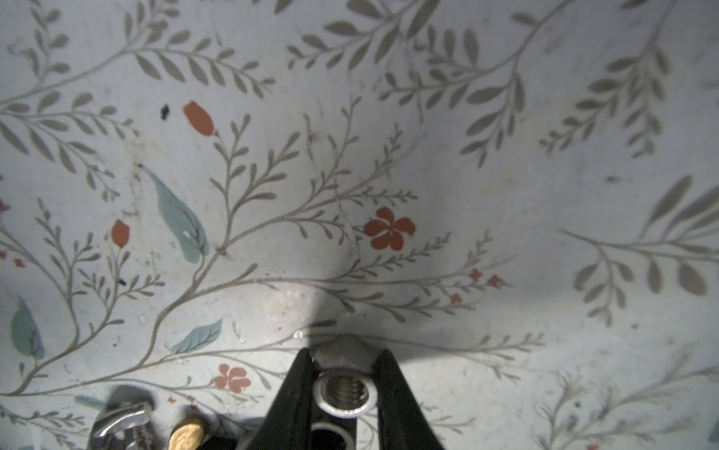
In this picture, how far from the camera is the spot at pixel (460, 191)? Measure in cm.
7.4 centimeters
Tell me how far into the scene the spot at pixel (627, 49) sits, measured from the camera. Measure in cm.
6.0 centimeters
For the log: distance between the spot at pixel (284, 207) and the spot at pixel (554, 244)? Measure in cm.
8.4 centimeters
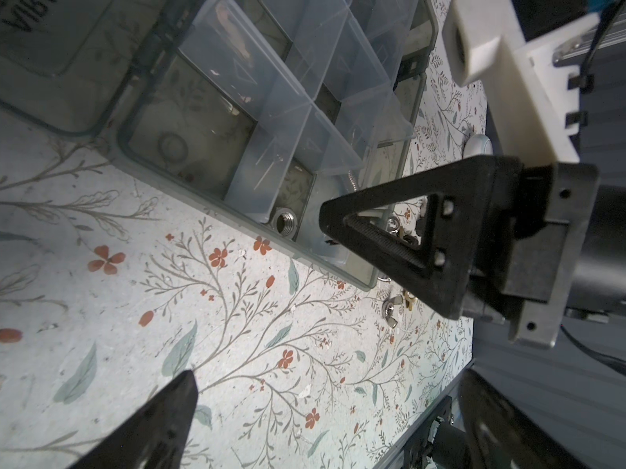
In this picture, how far from the camera is the spot at pixel (410, 60)? Measure in cm.
29.8 centimeters
Tell me how far into the scene the spot at pixel (584, 451) sits, measured from the camera. Measure in cm.
53.3 centimeters
For the log: distance between the spot at pixel (25, 40) and the spot at pixel (32, 117)? Measure in cm.
2.9 centimeters
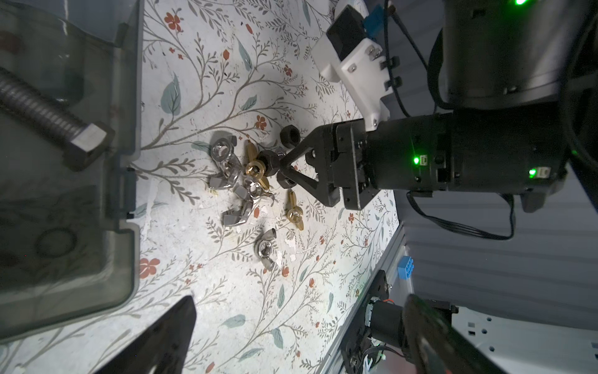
In this picture, how far from the camera is the spot at pixel (451, 308)? Measure in cm.
31.6 centimeters
Tell me how far into the scene the spot at pixel (295, 188) sits, measured from the camera. Measure in cm.
27.5 centimeters
For the log: distance between the spot at pixel (532, 196) and the spot at pixel (295, 188)? Measure in cm.
20.9 centimeters
